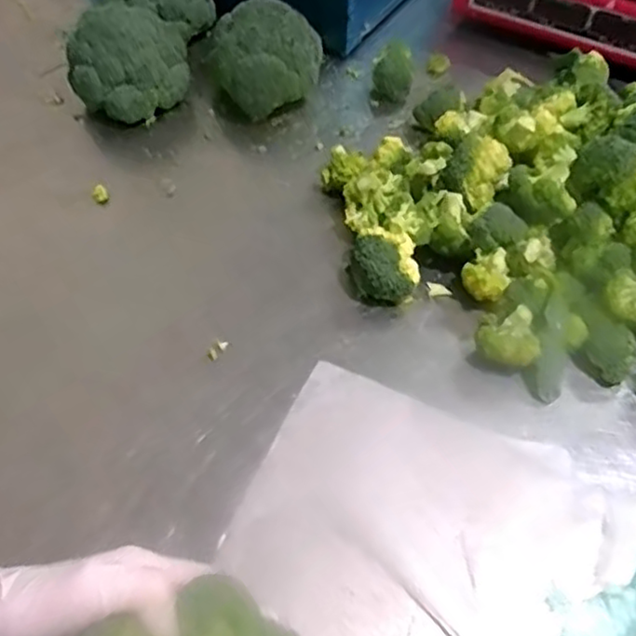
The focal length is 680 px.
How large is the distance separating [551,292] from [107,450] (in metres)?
0.421

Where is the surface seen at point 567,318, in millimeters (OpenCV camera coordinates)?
(226, 0, 616)

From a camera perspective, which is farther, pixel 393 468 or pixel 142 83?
pixel 142 83

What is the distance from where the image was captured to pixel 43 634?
0.320m

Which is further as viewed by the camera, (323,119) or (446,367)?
(323,119)

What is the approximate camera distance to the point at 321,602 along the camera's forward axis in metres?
0.497

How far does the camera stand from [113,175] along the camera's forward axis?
759 mm

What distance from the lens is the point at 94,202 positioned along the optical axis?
0.731 meters

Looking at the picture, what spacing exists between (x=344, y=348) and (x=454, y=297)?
0.124 meters

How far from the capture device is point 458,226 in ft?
2.122

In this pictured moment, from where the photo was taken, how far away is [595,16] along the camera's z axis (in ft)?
2.712

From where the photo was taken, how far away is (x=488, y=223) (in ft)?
2.092

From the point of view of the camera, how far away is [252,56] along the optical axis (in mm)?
763

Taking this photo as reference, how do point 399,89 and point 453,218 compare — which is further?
point 399,89

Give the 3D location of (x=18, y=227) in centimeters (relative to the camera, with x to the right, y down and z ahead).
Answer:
(-31.6, -9.5, 71.7)

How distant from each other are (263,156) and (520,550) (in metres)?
0.493

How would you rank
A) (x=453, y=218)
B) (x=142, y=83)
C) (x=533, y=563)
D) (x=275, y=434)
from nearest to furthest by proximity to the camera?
(x=533, y=563) < (x=275, y=434) < (x=453, y=218) < (x=142, y=83)

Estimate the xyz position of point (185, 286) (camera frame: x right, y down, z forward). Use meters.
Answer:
(-0.129, -0.031, 0.667)

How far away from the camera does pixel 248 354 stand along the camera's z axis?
62.3cm

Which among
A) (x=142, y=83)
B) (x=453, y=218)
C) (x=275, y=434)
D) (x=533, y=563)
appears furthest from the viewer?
(x=142, y=83)

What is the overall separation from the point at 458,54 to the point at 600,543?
694 mm

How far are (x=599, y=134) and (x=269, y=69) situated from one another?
14.16 inches

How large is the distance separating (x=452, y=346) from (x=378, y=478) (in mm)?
151
